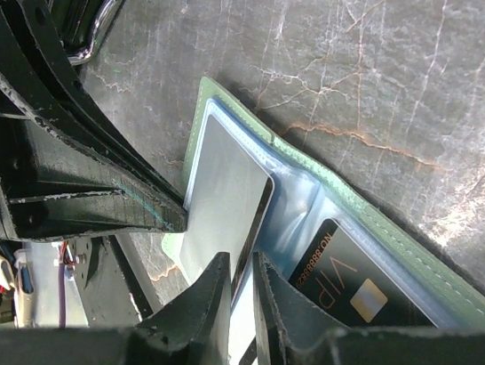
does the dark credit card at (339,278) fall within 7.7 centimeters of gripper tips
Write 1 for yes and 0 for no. 1
